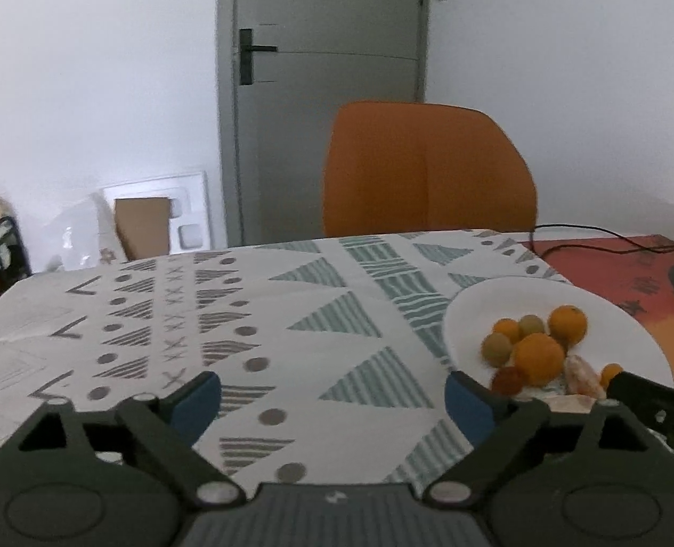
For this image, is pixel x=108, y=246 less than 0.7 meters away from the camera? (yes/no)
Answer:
no
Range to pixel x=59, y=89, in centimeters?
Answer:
120.0
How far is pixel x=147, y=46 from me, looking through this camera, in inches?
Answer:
49.2
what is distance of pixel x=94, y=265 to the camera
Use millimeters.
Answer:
1338
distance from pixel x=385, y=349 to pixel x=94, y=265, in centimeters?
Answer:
141.7
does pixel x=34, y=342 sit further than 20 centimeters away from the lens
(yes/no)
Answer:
yes
